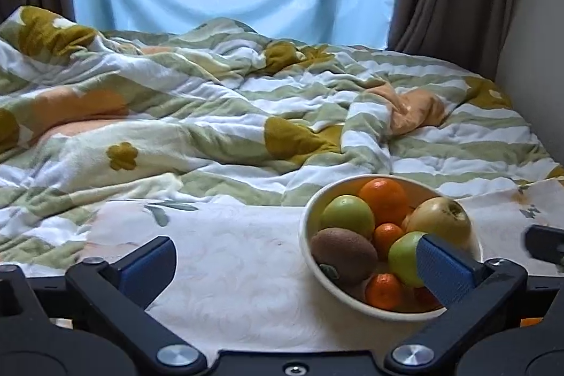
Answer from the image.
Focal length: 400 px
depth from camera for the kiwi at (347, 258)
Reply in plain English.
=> The distance from the camera to the kiwi at (347, 258) is 344 mm.
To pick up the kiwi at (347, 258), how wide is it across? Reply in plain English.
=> The breadth of the kiwi at (347, 258) is about 61 mm.
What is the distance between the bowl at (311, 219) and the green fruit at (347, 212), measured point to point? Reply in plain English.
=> The segment joining the bowl at (311, 219) and the green fruit at (347, 212) has a length of 40 mm.
